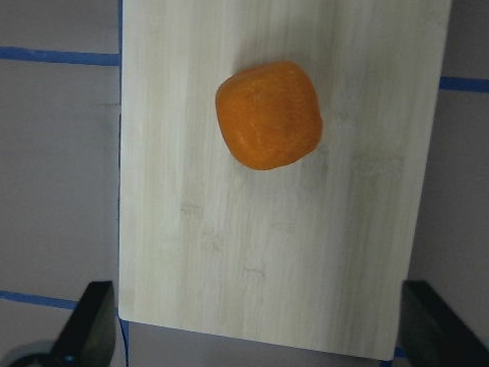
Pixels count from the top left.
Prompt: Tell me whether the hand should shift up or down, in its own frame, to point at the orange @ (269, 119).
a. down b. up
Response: b

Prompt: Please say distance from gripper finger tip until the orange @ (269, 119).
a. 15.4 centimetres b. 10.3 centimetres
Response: a

